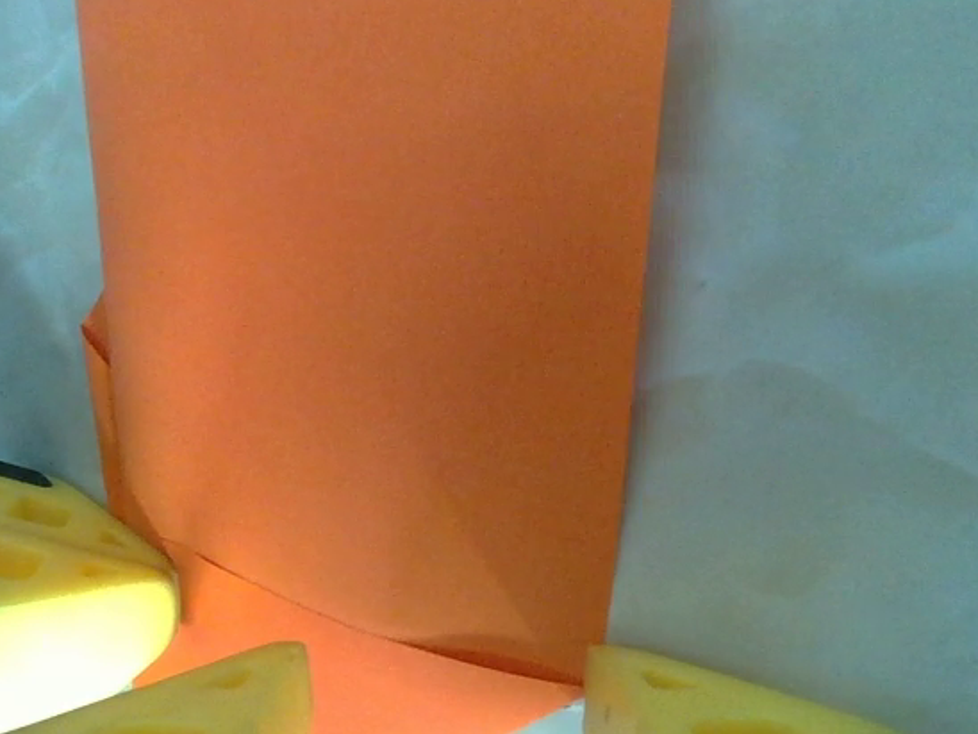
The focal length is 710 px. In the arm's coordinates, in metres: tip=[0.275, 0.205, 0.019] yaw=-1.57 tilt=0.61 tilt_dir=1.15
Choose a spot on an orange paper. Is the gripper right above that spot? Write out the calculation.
Orange paper: at (377, 183)
Where the gripper would land: (478, 650)
Error right in the image: about -0.015 m
Error up in the image: about 0.065 m
Image right, in the arm's axes = (cos(yaw), sin(yaw)) = (cos(-1.57), sin(-1.57)) = (0.001, -1.000)
Image up, in the arm's axes = (-sin(yaw), cos(yaw)) = (1.000, 0.001)
Move = error right * image right + error up * image up = -0.015 * (0.001, -1.000) + 0.065 * (1.000, 0.001) = (0.065, 0.015) m
New position = tip + move = (0.275, 0.205) + (0.065, 0.015) = (0.340, 0.220) m
Length of the move = sqrt(0.065^2 + 0.015^2) = 0.067 m
Lined up (within 0.02 m)? 0.067 >= 0.02, so no
